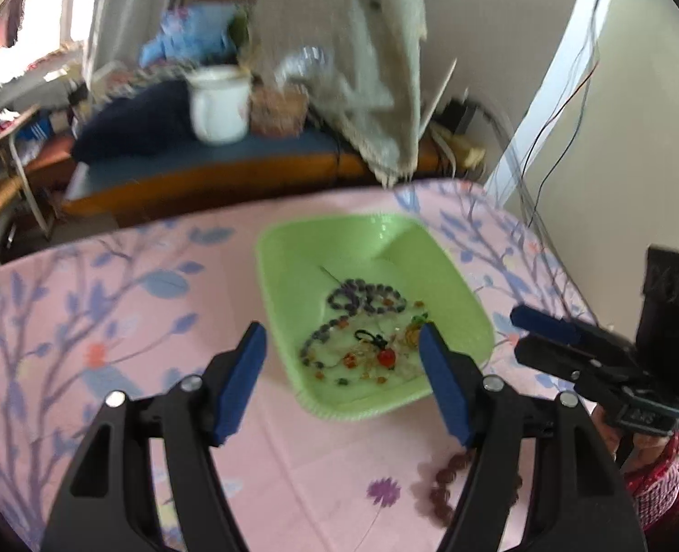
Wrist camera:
Which object lies further away from the lens, the spot at (320, 411) or the spot at (538, 98)?
Answer:
The spot at (538, 98).
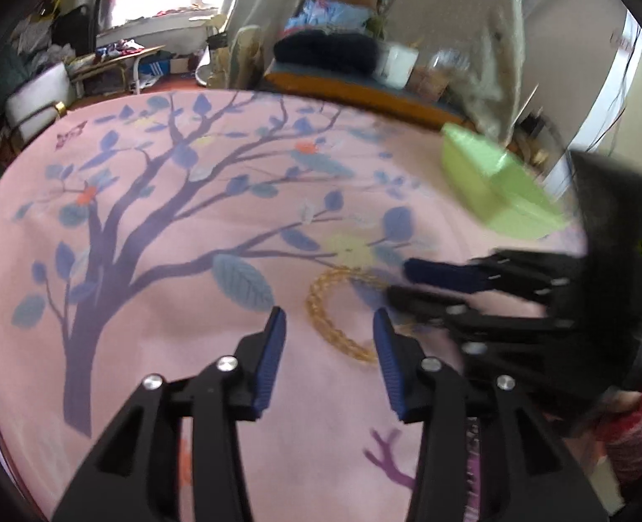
Which object lies further away from the lens, the spot at (508, 280) or the spot at (223, 376)?
Answer:
The spot at (508, 280).
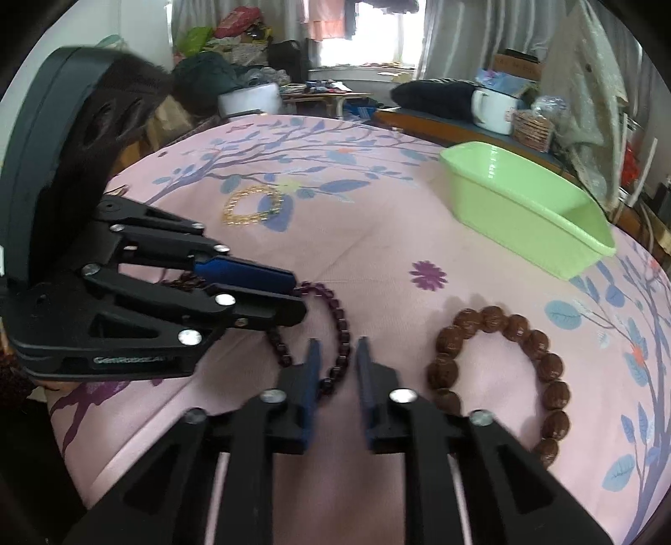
Which object lies further away from the lens, the spot at (435, 86) or the spot at (351, 206)?
Answer:
The spot at (435, 86).
